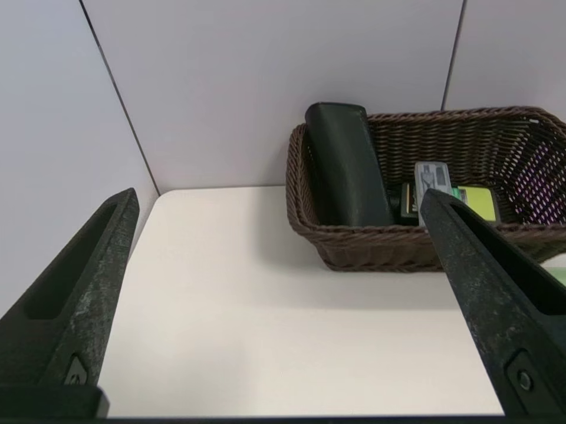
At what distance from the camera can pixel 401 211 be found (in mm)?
437

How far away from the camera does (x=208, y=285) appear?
44.8cm

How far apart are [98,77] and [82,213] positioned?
0.168 metres

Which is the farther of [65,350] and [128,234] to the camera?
[128,234]

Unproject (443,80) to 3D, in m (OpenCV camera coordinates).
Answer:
(0.184, -0.152, 0.454)

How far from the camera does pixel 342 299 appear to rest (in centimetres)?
42.0

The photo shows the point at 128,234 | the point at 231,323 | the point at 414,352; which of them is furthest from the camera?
the point at 231,323

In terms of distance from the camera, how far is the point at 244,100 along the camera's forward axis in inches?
18.97

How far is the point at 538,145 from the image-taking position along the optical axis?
0.456 metres

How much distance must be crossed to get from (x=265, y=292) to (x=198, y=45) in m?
0.298

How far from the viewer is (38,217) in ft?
1.109

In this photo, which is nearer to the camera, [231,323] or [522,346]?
[522,346]

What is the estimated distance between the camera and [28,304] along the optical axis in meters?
0.071

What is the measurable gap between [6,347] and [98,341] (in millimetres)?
21

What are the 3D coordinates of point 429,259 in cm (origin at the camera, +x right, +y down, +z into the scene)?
(15.1, 5.0, 40.9)

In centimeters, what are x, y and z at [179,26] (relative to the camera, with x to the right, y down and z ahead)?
(-11.8, -21.1, 41.9)

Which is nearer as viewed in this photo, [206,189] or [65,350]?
[65,350]

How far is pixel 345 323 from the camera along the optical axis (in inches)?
15.67

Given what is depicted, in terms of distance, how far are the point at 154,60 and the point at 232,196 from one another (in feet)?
0.704

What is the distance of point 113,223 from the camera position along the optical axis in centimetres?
9.6

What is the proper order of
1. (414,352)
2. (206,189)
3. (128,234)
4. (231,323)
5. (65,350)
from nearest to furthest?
(65,350) → (128,234) → (414,352) → (231,323) → (206,189)

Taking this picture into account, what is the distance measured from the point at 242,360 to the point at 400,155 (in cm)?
31.6

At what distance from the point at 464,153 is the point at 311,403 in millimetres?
351
